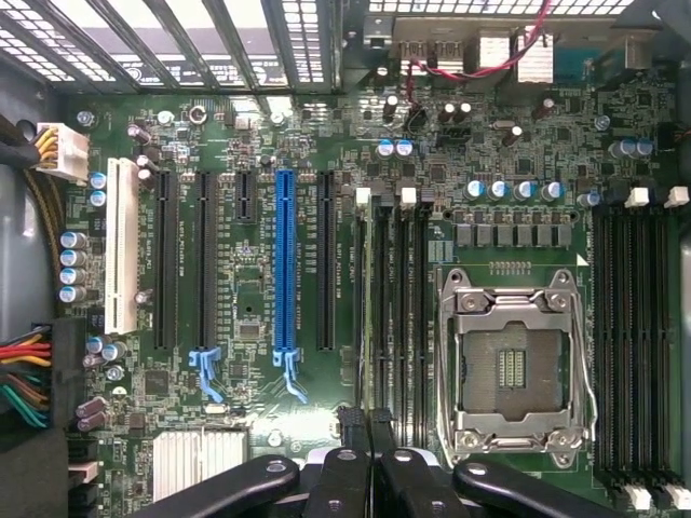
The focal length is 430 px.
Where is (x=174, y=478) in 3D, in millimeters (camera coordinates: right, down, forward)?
(-84, 106, 208)

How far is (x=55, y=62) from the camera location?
0.622ft

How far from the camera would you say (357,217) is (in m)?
0.218

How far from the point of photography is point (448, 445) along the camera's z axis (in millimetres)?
217

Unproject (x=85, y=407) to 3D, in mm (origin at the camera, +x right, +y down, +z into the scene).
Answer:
(-128, 71, 207)

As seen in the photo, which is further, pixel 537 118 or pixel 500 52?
pixel 537 118

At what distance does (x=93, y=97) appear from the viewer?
0.221 metres

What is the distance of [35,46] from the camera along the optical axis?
177mm

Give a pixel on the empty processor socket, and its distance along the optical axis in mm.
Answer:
(513, 367), 219 mm

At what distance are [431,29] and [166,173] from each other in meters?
0.144

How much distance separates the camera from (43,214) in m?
0.210

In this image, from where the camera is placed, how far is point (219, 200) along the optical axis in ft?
0.724

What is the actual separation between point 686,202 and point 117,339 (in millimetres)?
294

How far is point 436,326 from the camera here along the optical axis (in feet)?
0.720

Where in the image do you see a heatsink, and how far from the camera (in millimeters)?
(200,459), 209 millimeters

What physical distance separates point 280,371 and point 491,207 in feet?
0.457

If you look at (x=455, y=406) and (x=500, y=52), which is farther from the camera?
(x=455, y=406)

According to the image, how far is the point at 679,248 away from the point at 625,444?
10.7 centimetres
